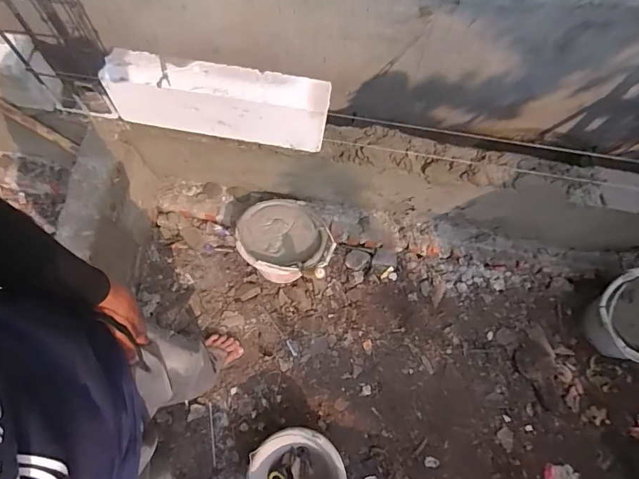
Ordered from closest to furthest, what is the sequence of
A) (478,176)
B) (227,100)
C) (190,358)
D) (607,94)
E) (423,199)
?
(190,358) → (227,100) → (478,176) → (423,199) → (607,94)

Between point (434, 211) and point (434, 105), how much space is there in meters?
0.71

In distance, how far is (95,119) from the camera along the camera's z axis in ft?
3.79

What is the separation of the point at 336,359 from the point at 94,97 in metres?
1.05

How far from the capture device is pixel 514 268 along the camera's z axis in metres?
1.41

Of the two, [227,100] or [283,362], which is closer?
[227,100]

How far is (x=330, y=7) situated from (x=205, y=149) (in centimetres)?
71.3

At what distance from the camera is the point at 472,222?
1375mm

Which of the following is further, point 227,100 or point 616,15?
point 616,15

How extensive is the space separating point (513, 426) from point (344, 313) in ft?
1.85

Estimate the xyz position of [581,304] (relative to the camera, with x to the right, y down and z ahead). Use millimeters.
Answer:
(808, 202, 1393)

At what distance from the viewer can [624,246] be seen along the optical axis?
1.31 meters

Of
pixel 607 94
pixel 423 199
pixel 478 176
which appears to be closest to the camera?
pixel 478 176

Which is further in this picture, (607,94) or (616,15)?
(607,94)

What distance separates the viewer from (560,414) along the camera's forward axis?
1267 mm

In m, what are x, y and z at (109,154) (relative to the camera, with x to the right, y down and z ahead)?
(-0.577, -0.234, 1.129)

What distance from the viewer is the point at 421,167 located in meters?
1.17

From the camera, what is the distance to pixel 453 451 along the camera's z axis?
47.90 inches

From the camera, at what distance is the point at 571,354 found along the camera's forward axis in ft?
4.38

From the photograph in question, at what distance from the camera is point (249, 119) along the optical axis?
3.539 ft

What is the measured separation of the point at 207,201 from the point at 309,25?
0.76 meters

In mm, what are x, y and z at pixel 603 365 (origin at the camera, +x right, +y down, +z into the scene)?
(828, 371, 1324)

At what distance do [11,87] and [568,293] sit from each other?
1705mm
